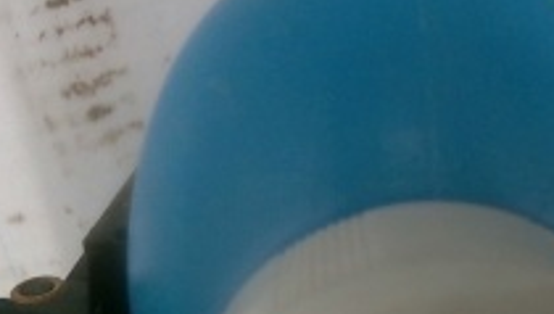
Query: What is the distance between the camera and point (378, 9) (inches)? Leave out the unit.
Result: 3.5
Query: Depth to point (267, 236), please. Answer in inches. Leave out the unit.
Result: 3.2
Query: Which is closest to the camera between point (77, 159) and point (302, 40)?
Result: point (302, 40)
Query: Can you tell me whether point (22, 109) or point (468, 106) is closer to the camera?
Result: point (468, 106)
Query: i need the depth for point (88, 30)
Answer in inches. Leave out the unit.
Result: 8.8
